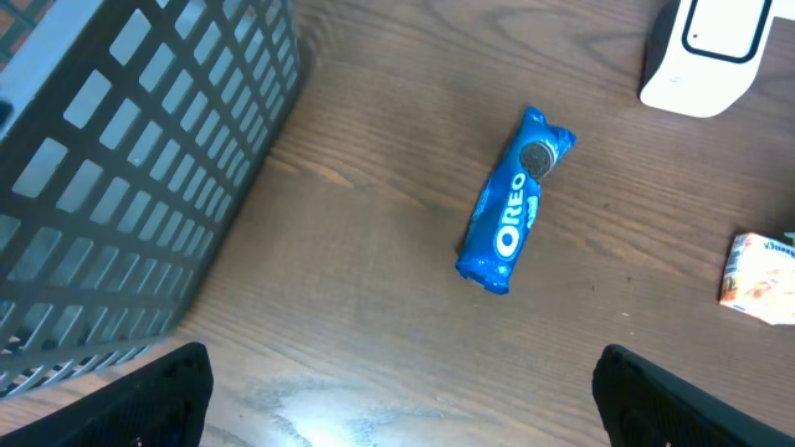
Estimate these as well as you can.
<question>The blue Oreo pack — how far ahead of the fingertips along the approach axis? A rough figure will do.</question>
<answer>11 in</answer>
<question>L/R offset to the blue Oreo pack from the tips? A rough figure will do.</question>
<answer>right: 4 in</answer>
